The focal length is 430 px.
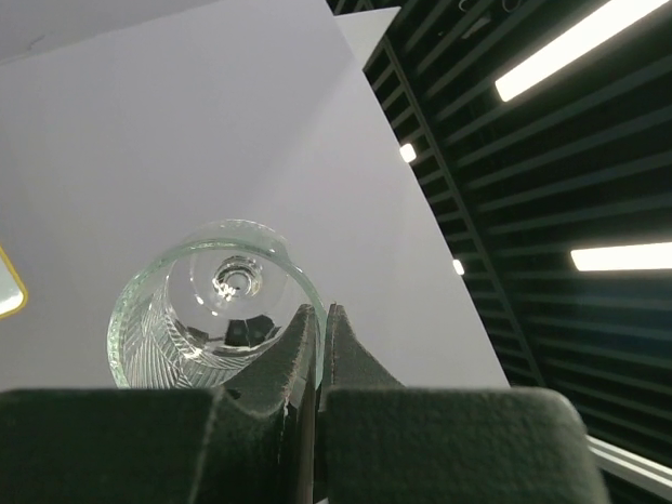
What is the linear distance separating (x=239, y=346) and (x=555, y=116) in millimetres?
1938

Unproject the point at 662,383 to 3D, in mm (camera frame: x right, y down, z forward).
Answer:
(1503, 604, 1890)

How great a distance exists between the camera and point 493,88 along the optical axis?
1.982 m

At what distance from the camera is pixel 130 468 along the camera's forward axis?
0.030m

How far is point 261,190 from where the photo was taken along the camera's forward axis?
0.800 metres

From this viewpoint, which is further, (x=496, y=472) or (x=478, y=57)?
(x=478, y=57)

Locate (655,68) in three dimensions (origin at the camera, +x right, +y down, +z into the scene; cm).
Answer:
(104.5, -60.0, 136.5)

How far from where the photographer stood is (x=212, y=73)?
0.797 m

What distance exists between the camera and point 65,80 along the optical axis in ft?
2.437

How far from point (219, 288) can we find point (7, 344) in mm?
712

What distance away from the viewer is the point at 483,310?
290.5 cm

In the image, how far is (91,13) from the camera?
0.712 m

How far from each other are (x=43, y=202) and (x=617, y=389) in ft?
8.420

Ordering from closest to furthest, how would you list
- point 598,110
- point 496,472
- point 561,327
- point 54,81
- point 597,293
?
point 496,472, point 54,81, point 598,110, point 597,293, point 561,327

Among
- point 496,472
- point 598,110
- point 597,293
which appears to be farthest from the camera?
point 597,293

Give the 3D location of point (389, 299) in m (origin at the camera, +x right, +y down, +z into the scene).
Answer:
(0.105, 0.093, 0.837)

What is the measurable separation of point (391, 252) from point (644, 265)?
137.7cm

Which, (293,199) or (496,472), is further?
(293,199)

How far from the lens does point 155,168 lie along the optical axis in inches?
30.08

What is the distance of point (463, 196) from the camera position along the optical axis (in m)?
2.554

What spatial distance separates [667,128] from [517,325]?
1.437 metres

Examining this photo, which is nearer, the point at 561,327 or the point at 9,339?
the point at 9,339

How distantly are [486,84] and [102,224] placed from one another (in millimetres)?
1860
